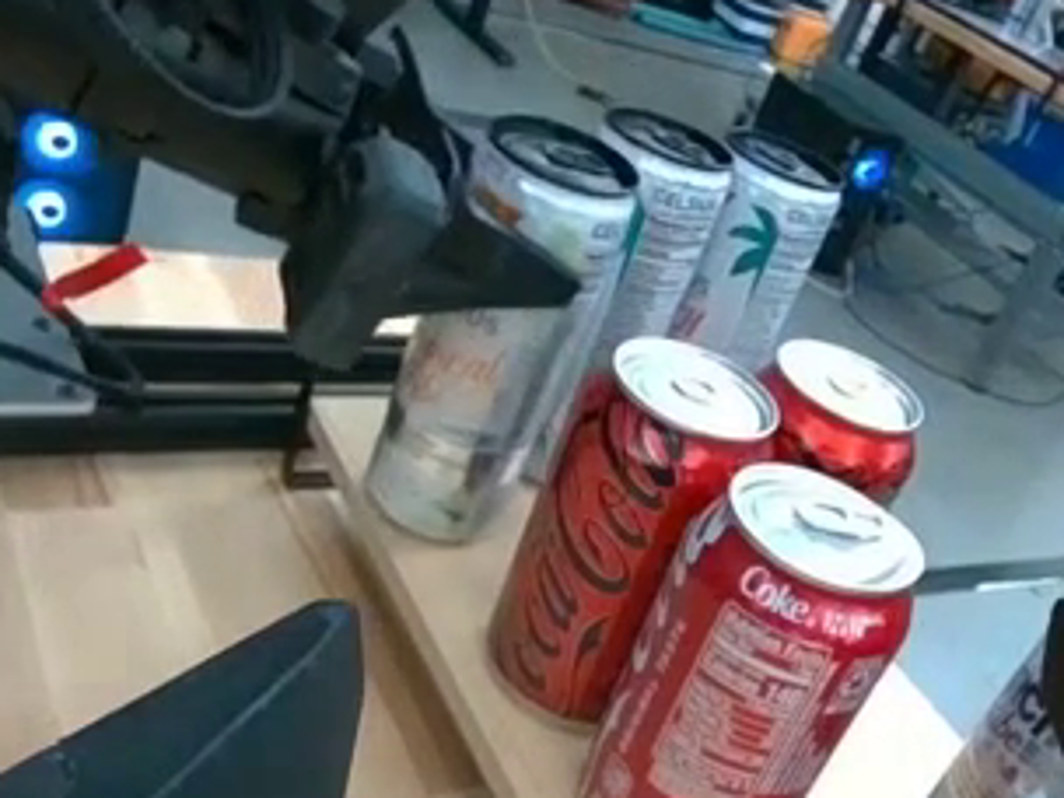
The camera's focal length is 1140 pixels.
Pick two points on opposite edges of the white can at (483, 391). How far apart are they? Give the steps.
True size ≈ 16.2 cm
Endpoints: (431, 538), (577, 129)
Size in pixels = sqrt((577 - 431)^2 + (538 - 129)^2) = 434 px
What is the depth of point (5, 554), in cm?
42.5
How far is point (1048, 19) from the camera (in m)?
3.17
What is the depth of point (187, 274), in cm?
63.2
